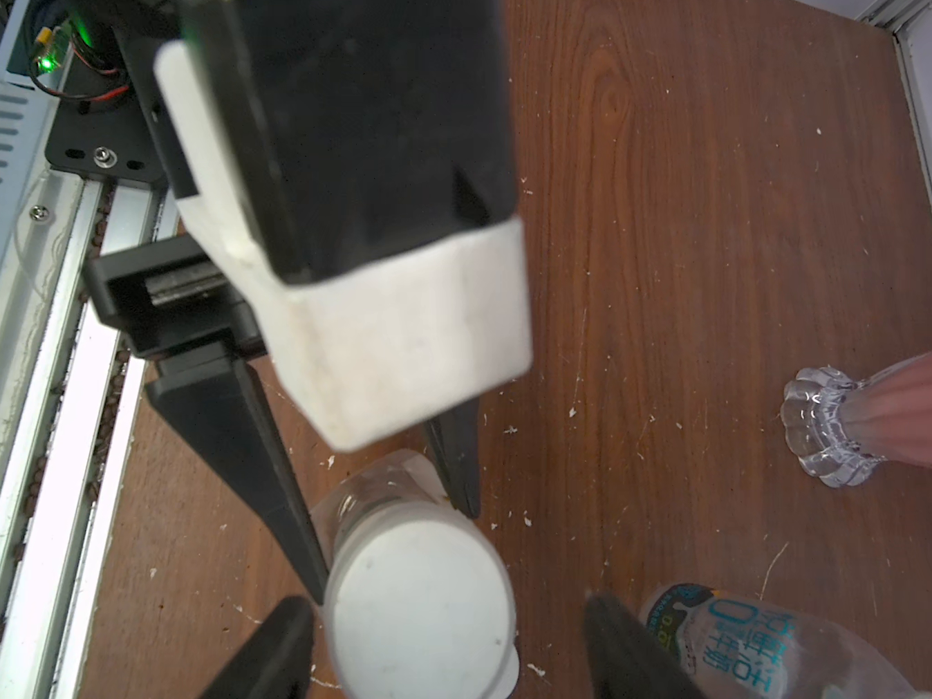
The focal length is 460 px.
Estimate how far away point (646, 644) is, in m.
0.078
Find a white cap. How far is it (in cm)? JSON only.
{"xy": [418, 597], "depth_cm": 10.1}
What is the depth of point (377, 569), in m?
0.101
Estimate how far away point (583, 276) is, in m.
0.380
